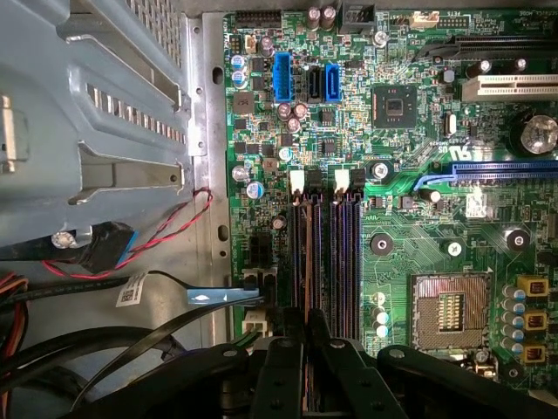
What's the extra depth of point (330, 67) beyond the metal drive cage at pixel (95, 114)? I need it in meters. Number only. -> 0.085
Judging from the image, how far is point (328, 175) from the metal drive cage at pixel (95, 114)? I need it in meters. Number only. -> 0.118
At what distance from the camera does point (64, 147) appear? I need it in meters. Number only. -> 0.068
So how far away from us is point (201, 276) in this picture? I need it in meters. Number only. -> 0.194
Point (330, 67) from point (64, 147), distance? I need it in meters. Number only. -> 0.135
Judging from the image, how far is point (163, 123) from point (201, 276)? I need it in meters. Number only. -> 0.091
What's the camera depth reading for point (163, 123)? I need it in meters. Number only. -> 0.138
